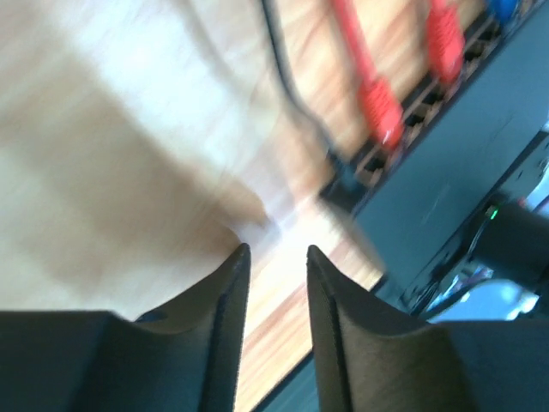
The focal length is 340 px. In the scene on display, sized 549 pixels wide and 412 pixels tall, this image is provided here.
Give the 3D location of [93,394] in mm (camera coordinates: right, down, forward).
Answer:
(-19, 19, 34)

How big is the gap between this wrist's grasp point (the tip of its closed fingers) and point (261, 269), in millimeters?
21

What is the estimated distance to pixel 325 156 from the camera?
155mm

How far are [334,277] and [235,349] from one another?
4.2 cm

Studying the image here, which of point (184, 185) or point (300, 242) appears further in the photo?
point (300, 242)

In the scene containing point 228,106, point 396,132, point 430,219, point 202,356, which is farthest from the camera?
point 430,219

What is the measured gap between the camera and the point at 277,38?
0.376 ft

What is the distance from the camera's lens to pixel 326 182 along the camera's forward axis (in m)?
0.163

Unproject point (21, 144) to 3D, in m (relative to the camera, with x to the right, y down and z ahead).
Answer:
(-0.068, -0.017, 0.087)

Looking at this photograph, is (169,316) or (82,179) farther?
(82,179)

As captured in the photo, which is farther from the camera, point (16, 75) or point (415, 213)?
point (415, 213)

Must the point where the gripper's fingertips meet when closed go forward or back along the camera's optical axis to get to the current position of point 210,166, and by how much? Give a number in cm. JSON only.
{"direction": "back", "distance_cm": 2.6}

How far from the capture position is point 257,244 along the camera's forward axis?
15.6 centimetres

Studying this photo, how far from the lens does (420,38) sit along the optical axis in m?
0.155

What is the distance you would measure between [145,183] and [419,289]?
23.8 cm

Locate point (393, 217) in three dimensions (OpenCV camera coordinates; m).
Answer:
(0.056, 0.005, 0.167)

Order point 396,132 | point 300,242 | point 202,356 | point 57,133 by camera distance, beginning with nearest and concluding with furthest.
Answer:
point 202,356 < point 57,133 < point 396,132 < point 300,242

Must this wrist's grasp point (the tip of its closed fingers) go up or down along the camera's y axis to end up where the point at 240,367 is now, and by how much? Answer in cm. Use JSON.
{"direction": "down", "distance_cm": 7.3}

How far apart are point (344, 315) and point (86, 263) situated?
0.087m

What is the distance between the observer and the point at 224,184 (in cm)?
13.0

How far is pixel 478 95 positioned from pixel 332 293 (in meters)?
0.131

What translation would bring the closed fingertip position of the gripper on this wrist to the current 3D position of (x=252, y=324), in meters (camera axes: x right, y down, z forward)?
(-0.014, 0.043, 0.033)

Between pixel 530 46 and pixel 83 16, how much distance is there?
197mm

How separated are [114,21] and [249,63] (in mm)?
42

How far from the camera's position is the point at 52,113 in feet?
0.288

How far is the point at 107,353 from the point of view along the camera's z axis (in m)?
0.036

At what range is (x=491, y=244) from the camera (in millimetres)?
260
